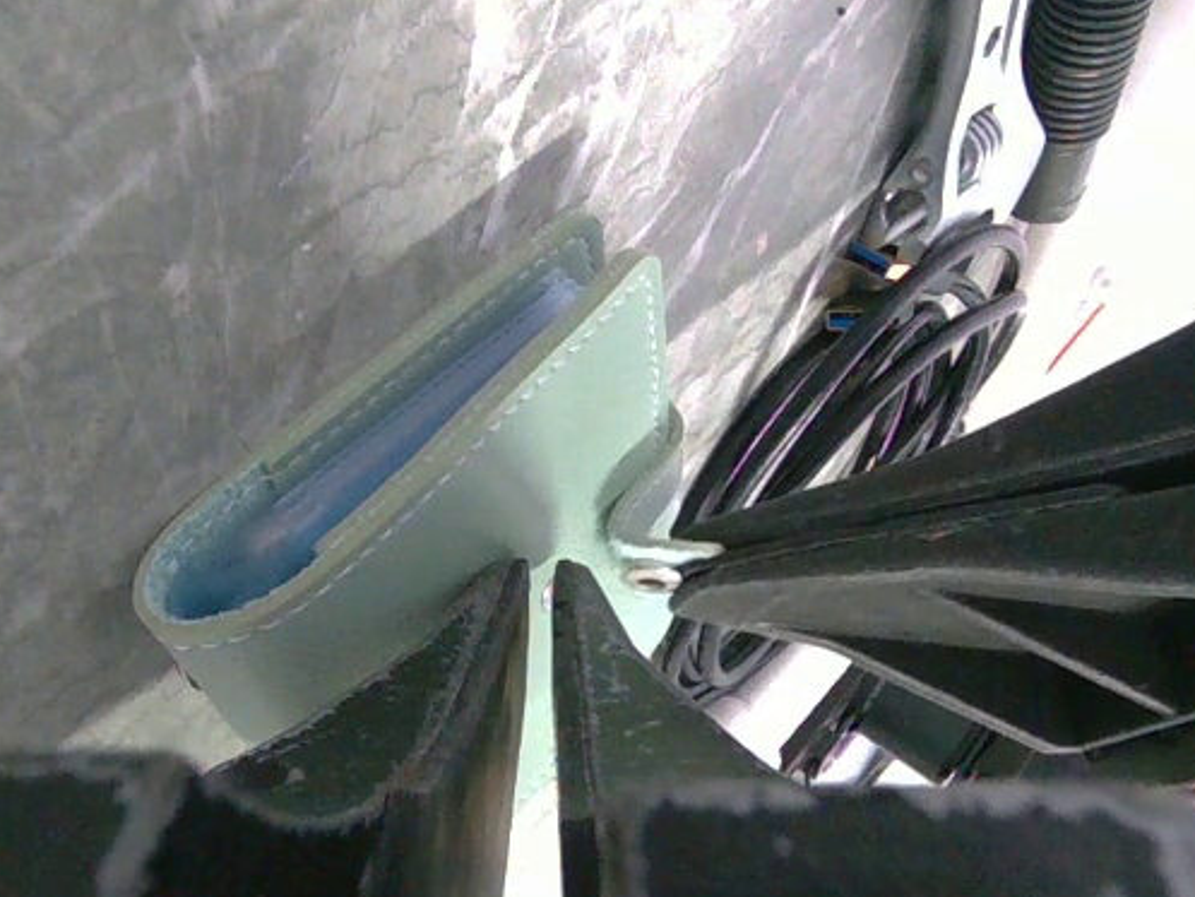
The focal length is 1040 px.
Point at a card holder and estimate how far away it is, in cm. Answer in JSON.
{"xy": [489, 450], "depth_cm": 12.4}
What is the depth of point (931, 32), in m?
0.210
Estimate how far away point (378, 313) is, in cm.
12.4
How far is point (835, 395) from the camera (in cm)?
23.7
